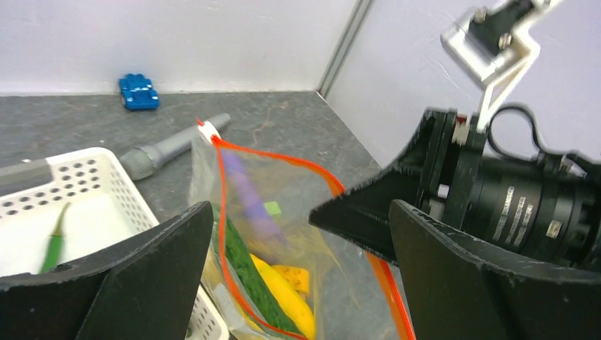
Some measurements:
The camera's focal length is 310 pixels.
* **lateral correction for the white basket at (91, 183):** left
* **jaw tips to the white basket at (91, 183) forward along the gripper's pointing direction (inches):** 6.6
